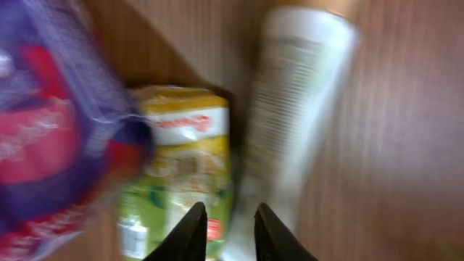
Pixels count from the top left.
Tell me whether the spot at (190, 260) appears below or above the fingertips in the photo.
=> below
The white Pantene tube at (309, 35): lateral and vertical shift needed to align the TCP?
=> right: 5.6 centimeters, then up: 6.3 centimeters
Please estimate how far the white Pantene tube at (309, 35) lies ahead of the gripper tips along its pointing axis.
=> roughly 10.7 centimeters
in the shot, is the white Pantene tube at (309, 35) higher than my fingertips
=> yes
